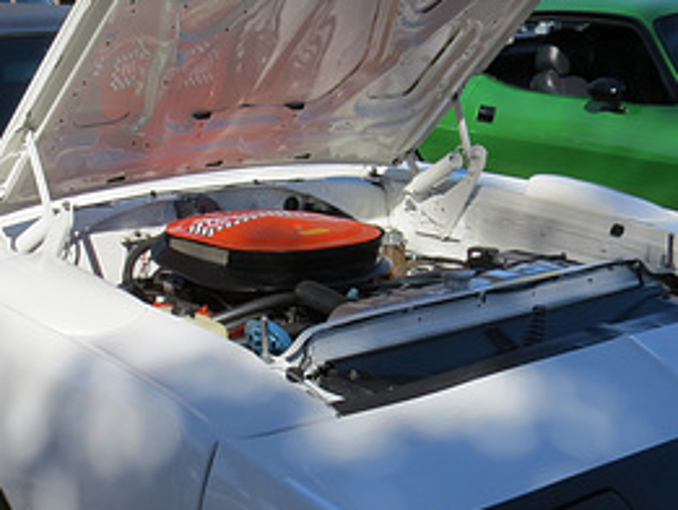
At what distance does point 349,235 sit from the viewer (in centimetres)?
328

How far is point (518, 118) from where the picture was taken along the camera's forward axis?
616 centimetres

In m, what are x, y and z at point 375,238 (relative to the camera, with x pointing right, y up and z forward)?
(0.09, 0.04, 3.31)

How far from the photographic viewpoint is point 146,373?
2281 millimetres

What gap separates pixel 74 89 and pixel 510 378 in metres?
1.25

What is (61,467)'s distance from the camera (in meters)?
2.31

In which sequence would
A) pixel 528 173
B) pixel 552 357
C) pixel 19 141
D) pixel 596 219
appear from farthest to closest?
pixel 528 173 → pixel 596 219 → pixel 19 141 → pixel 552 357

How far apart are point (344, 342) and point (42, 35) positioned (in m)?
1.76

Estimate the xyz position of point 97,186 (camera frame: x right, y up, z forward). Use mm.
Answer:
(-675, 192, 3473)

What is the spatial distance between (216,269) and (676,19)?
366 centimetres

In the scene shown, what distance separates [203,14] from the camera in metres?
3.13

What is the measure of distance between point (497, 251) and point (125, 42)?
1318 millimetres

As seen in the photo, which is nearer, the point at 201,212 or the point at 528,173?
the point at 201,212

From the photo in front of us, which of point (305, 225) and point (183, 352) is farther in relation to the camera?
point (305, 225)

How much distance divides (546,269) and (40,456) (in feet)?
4.89

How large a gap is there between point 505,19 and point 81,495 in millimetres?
2083

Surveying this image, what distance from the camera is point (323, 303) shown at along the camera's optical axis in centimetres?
295

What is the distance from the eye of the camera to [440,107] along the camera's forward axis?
400cm

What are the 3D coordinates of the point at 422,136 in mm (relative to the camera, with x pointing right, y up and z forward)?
(268, 385, 4128)

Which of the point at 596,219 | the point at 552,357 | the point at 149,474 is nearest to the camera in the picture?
the point at 149,474

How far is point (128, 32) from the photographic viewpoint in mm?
2932

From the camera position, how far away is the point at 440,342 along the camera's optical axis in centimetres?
279

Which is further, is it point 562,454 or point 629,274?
point 629,274
